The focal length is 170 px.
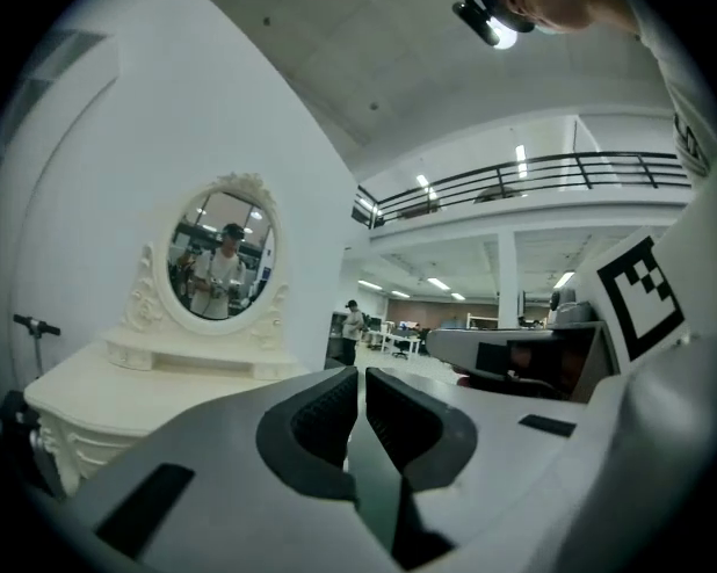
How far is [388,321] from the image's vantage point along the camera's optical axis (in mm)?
5819

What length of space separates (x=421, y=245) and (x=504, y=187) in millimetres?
1595

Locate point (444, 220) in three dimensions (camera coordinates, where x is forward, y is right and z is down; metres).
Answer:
(2.352, 1.284, -0.971)

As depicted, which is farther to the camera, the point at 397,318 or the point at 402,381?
the point at 397,318

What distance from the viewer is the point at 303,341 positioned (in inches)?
35.08

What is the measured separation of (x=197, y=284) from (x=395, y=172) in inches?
189.38

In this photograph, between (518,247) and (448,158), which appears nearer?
(518,247)

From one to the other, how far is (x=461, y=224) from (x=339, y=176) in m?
1.983

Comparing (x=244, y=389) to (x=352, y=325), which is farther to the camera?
(x=352, y=325)

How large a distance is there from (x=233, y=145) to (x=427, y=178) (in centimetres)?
423.4

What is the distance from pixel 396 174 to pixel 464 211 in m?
2.718

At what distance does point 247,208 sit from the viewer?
688 mm

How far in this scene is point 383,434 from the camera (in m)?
0.086

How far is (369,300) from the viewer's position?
17.501 feet

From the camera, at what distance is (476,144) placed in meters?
2.576

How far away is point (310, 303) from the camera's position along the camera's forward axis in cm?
92.5

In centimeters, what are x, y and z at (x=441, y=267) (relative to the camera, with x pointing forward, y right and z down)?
(378.5, 190.2, -43.4)

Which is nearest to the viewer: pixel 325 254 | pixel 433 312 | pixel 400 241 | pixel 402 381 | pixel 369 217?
pixel 402 381

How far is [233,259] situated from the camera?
67.8 cm

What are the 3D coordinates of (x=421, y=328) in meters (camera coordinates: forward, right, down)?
(5.620, 2.115, 1.430)

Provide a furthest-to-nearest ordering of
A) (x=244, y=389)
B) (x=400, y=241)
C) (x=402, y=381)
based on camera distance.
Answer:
(x=400, y=241) > (x=244, y=389) > (x=402, y=381)

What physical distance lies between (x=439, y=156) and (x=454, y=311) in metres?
4.494

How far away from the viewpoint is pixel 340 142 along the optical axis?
390.8 centimetres
